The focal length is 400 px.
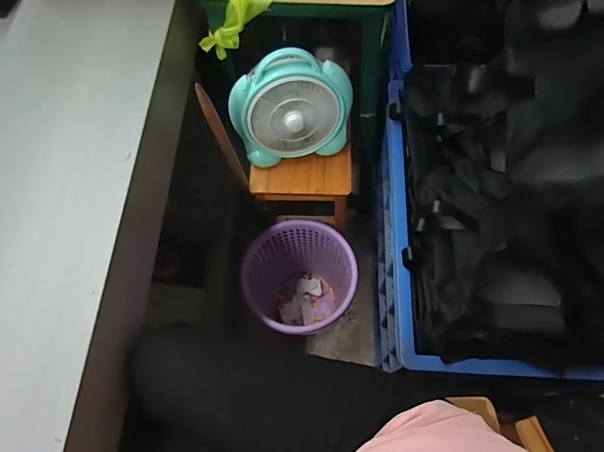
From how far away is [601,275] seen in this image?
1.770 feet

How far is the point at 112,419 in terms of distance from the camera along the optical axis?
1.604ft

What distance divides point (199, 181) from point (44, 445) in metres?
0.644

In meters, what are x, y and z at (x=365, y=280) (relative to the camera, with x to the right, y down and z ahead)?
(0.186, 0.160, 1.170)

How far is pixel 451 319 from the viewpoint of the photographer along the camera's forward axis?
580mm

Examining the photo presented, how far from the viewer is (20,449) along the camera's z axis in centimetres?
40.2

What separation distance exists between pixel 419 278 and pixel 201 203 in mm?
541

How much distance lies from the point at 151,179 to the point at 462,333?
0.522 m

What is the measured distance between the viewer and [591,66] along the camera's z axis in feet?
1.431

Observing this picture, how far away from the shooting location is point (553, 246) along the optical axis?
1.810 feet

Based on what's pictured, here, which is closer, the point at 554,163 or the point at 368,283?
the point at 554,163

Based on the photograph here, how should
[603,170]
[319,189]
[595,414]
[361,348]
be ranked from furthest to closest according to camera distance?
[361,348]
[319,189]
[595,414]
[603,170]

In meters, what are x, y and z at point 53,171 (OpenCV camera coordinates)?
(-0.344, -0.076, 0.556)

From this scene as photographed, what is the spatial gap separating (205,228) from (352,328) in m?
0.501

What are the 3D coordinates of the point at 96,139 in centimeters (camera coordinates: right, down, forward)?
(-29.4, -12.4, 57.6)

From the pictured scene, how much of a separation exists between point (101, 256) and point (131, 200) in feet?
0.290

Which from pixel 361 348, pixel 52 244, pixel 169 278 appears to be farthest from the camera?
pixel 361 348

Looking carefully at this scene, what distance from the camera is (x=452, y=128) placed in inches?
27.98

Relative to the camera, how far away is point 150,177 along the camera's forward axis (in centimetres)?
59.2

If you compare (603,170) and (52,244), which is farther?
(52,244)

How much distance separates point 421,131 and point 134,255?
565mm

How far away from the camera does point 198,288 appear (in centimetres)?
98.4

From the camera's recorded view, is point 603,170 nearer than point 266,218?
Yes
